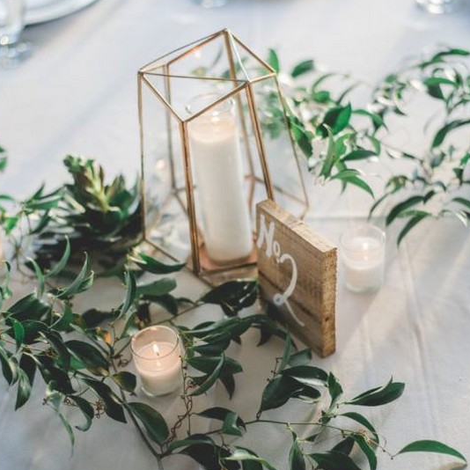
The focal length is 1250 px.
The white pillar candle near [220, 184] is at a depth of 126 centimeters.
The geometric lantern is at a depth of 124 centimeters.
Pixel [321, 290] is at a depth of 117 centimeters.
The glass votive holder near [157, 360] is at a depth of 118 centimeters.
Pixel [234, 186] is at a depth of 126 centimeters.
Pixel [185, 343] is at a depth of 119 centimeters.
